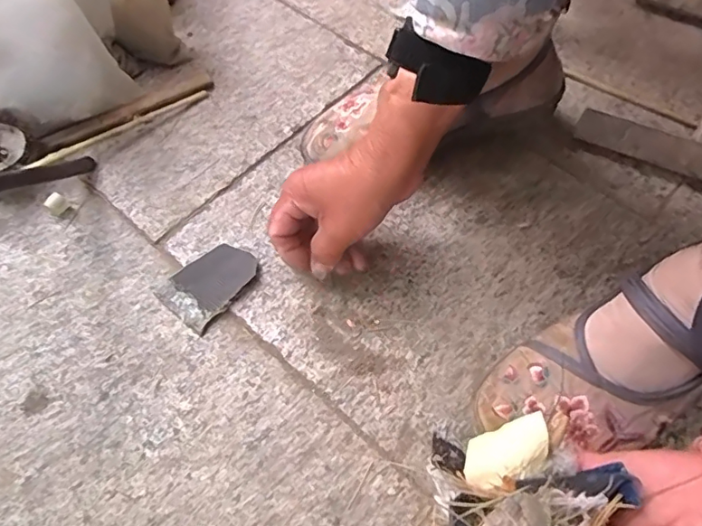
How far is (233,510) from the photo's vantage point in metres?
0.33

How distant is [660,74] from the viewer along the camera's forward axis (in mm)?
539

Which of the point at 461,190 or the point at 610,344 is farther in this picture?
the point at 461,190

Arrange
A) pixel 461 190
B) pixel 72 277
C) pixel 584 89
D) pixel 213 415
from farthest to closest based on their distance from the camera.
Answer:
pixel 584 89
pixel 461 190
pixel 72 277
pixel 213 415

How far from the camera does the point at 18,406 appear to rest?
359 millimetres

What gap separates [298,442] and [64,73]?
37.3cm

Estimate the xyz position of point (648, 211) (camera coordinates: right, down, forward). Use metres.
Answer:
(0.264, -0.046, 0.452)

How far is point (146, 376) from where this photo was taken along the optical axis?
1.221 ft

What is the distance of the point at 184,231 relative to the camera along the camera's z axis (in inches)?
17.07

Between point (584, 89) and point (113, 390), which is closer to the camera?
point (113, 390)

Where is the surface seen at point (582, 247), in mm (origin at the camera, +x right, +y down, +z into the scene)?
(194, -13, 428)

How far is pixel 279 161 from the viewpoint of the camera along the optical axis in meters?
0.47

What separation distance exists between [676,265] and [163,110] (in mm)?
448

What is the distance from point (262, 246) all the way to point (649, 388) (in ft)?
0.97

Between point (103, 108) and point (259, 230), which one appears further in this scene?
point (103, 108)

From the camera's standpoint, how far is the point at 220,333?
39.0 cm

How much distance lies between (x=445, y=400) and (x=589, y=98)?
13.76 inches

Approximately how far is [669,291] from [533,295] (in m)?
0.11

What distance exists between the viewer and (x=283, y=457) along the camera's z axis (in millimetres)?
345

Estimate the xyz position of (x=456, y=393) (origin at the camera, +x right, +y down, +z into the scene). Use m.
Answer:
(0.076, 0.094, 0.368)

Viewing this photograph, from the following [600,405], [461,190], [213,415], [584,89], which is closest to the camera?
[600,405]

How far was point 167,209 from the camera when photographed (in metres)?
0.45

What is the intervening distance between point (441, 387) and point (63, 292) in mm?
304
